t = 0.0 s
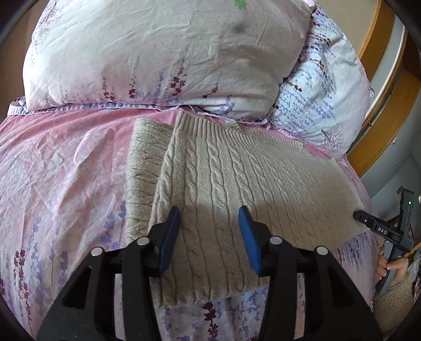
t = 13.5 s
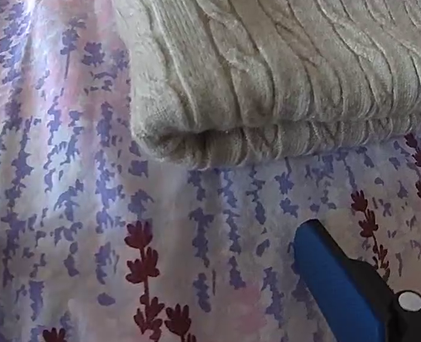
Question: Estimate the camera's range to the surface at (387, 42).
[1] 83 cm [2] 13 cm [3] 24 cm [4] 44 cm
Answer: 2

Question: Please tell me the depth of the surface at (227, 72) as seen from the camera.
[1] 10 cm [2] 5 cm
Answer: 1

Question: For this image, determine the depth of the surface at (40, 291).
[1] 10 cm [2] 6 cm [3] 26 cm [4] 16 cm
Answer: 1

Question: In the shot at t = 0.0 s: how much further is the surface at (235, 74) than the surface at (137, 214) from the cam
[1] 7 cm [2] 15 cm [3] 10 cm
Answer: 3

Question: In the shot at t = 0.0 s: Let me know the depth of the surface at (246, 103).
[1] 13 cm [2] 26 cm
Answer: 2

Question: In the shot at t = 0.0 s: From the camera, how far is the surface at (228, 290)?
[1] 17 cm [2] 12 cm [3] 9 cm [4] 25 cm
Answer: 3

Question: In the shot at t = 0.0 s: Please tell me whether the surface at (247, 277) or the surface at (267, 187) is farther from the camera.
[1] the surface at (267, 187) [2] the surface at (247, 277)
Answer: 1

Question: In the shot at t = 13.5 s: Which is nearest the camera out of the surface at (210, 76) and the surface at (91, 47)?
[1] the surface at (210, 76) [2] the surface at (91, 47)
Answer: 1

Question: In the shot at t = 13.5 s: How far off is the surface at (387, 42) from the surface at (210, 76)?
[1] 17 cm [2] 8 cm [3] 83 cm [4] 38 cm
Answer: 2

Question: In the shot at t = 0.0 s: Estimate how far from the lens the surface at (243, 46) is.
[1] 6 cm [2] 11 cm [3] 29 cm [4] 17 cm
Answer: 4

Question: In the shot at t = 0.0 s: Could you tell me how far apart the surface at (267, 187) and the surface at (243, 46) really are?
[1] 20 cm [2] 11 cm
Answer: 1

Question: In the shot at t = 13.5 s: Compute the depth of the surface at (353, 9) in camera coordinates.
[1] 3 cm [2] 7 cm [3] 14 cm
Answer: 3

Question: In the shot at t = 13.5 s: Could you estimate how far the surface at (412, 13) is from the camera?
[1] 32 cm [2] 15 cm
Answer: 2

